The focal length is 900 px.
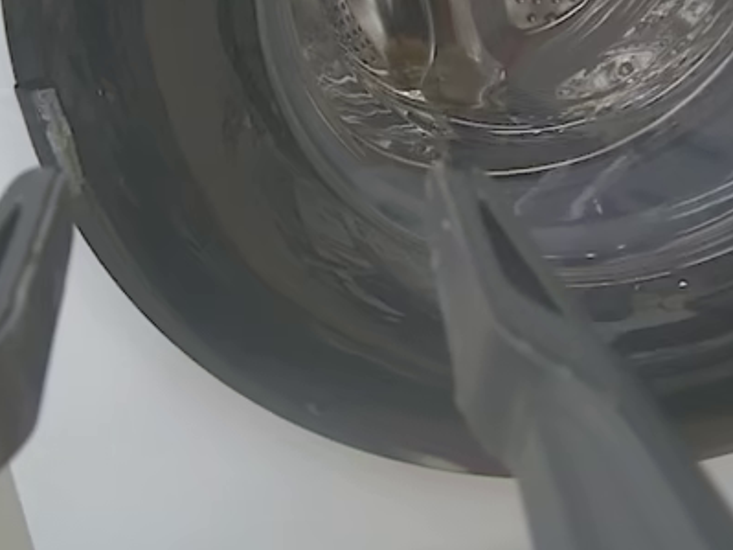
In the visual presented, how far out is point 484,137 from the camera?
455mm

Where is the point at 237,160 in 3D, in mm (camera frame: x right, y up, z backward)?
(-56, 49, -381)

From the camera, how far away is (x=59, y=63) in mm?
333

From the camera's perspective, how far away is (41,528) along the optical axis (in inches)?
20.69

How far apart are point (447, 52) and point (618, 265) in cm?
13.5

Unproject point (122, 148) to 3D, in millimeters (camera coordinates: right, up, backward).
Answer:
(-100, 51, -358)

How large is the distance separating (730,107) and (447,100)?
0.144 meters

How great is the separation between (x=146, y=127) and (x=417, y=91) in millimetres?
141

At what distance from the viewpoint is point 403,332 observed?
43.9cm

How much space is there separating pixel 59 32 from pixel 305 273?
154 millimetres

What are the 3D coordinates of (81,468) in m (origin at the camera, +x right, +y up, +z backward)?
(-0.157, -0.106, -0.501)

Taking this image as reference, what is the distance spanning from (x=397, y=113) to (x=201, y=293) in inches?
5.00

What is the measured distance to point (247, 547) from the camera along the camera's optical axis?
55.6 centimetres

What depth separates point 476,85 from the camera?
1.453 feet

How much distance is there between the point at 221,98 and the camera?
14.42 inches

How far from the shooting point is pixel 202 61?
35.5 centimetres

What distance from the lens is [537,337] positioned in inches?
3.11

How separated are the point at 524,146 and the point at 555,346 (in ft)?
1.295
